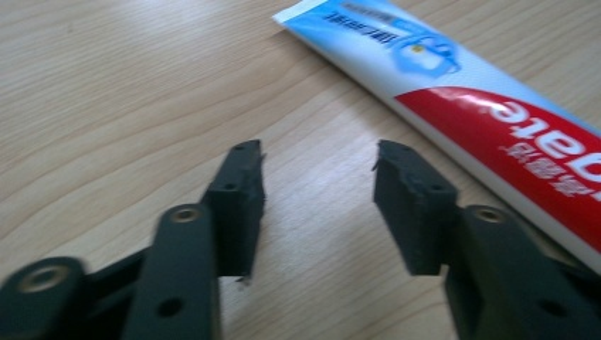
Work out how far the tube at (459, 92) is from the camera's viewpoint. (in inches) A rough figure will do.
~5 inches

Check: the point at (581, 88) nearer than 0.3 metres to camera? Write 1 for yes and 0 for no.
1

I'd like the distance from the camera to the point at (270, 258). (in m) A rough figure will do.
~0.12 metres

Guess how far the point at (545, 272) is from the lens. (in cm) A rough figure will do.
~5 centimetres

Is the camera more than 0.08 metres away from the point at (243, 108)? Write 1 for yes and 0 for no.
1

